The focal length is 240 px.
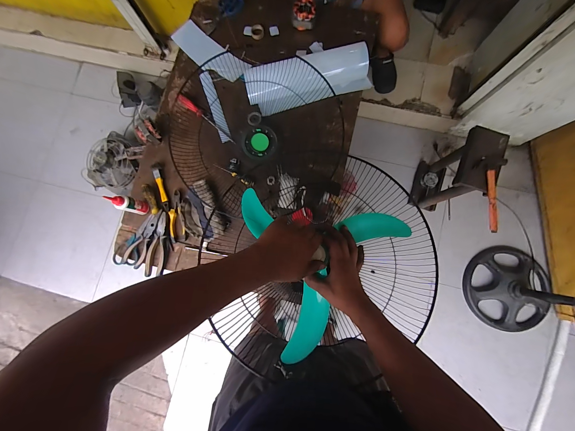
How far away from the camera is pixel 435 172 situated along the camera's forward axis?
137.8cm

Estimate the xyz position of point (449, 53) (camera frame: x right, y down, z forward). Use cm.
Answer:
(93.1, -92.9, 139.9)

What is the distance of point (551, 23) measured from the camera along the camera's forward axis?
2.621ft

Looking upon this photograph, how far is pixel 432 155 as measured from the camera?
1413mm

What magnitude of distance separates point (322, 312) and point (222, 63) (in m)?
0.72

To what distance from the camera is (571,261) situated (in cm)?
124.4

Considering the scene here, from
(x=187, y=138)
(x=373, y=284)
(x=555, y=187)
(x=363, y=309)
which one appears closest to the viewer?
(x=363, y=309)

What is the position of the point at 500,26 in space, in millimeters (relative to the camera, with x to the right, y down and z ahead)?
(997, -882, 1139)

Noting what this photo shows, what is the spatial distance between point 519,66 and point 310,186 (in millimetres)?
985

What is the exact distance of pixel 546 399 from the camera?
4.053 ft

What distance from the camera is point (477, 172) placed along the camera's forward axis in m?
0.95

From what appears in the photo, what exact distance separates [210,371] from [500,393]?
1.54 metres

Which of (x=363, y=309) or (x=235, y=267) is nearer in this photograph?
(x=235, y=267)

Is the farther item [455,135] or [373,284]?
[455,135]

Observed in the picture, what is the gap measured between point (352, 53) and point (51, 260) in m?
1.89

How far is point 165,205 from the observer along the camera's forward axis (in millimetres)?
764

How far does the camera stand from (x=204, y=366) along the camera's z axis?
134.8cm

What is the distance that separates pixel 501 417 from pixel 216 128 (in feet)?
6.29

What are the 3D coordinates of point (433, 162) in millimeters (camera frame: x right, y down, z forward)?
(834, -305, 1392)

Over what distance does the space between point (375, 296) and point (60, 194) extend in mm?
1922

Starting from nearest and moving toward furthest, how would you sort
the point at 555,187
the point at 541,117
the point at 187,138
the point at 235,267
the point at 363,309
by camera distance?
the point at 235,267 < the point at 363,309 < the point at 187,138 < the point at 541,117 < the point at 555,187

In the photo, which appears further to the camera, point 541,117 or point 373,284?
point 541,117

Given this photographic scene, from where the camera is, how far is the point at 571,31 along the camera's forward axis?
2.552ft
